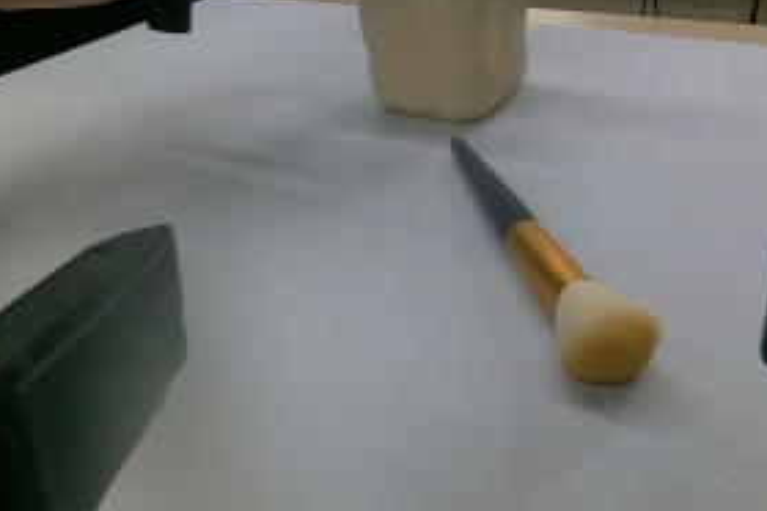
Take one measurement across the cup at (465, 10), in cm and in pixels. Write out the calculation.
Real size: about 9.7 cm
Edges: (361, 17), (526, 6)
Size in pixels = sqrt((526 - 361)^2 + (17 - 6)^2) = 165 px
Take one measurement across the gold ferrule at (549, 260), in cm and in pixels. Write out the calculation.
Real size: about 1.8 cm
Edges: (525, 277), (564, 251)
Size in pixels = sqrt((564 - 525)^2 + (277 - 251)^2) = 47 px
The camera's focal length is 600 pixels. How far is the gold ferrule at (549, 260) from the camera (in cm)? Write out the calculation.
Distance = focal length * real size / size in pixels = 600 * 1.8 / 47 = 23.0 cm
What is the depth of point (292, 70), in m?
0.467
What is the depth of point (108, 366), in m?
0.068
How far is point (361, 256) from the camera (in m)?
0.263
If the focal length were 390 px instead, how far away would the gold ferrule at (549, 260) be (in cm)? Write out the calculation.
Distance = focal length * real size / size in pixels = 390 * 1.8 / 47 = 14.9 cm
